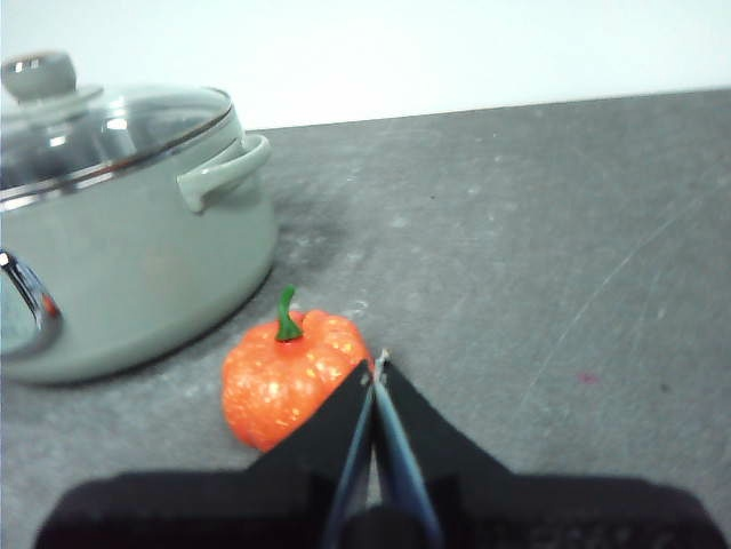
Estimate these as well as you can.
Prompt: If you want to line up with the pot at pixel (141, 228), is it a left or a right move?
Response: Left

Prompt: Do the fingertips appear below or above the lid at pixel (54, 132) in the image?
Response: Below

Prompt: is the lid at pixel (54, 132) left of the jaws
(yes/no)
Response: Yes

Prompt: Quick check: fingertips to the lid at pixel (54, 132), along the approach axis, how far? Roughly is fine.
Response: 0.25 m

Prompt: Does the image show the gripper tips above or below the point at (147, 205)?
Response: Below

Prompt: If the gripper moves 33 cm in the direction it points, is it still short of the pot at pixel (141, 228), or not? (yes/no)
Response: No

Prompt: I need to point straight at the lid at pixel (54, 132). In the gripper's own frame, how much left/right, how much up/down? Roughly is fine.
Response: Left: 0.22 m, then up: 0.03 m

